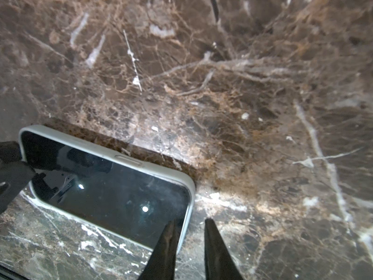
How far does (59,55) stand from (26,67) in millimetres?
35

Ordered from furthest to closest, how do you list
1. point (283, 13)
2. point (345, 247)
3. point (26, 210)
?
point (26, 210) → point (345, 247) → point (283, 13)

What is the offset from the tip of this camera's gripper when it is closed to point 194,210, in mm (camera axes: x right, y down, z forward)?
(5, 2, 29)

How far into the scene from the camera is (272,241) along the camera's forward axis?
0.12 m

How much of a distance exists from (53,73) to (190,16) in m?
0.11

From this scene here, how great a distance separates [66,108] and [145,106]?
0.226 feet

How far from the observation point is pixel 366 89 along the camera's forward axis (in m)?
0.08

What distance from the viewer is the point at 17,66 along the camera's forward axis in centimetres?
12.5

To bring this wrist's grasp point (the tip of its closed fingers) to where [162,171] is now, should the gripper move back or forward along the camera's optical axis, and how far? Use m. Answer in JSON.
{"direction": "forward", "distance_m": 0.018}

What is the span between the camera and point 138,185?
0.12 m

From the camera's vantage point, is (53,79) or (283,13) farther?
(53,79)

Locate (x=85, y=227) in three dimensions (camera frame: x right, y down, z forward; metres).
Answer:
(-0.103, 0.083, 0.163)

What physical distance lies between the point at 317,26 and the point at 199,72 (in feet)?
0.20

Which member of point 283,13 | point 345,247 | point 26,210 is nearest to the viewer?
point 283,13

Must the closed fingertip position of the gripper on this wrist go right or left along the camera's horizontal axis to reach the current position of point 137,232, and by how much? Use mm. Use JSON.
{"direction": "left", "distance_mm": 42}

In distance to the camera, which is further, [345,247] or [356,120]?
[345,247]

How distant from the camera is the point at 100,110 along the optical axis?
0.387ft

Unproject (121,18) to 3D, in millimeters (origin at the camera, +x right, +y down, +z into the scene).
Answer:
(-39, -69, 95)

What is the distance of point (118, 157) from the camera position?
0.12 m

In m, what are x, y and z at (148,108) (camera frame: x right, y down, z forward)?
(-0.026, -0.020, 0.108)

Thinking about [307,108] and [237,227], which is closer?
[307,108]

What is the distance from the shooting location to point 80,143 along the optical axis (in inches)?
4.81

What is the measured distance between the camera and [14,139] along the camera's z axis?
151mm

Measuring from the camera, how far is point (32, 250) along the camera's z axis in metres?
0.20

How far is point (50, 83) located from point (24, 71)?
0.082 feet

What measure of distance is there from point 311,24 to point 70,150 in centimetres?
17.0

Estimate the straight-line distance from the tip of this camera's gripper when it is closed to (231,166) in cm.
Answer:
4.5
